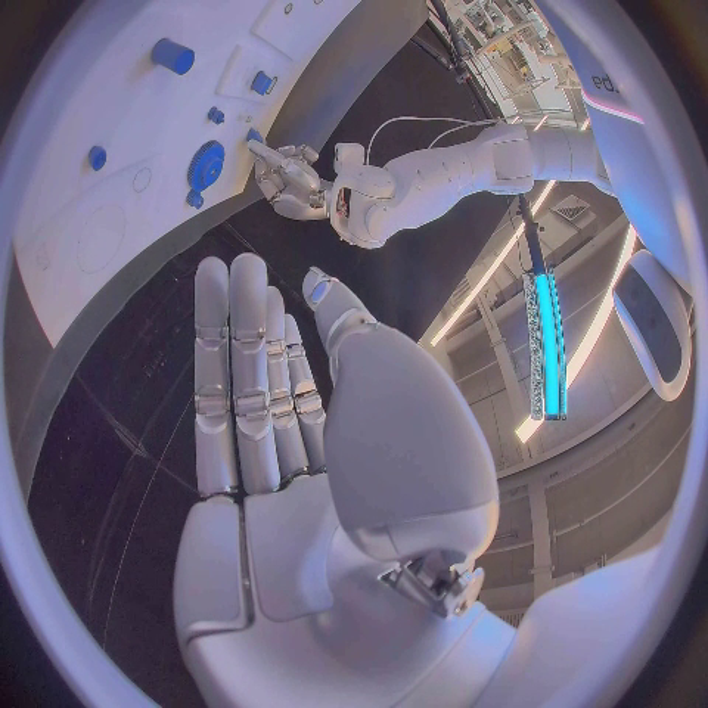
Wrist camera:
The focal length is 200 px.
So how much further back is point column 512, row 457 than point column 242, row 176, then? 132.9 cm.
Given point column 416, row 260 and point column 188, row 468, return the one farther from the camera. Point column 416, row 260.
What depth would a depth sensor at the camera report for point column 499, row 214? 96.7 cm.
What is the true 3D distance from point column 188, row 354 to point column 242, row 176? 55.7 cm.
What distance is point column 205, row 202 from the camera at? 24.4 cm.
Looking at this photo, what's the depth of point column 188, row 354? 59.0 cm.
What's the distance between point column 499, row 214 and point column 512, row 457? 194.7 cm.
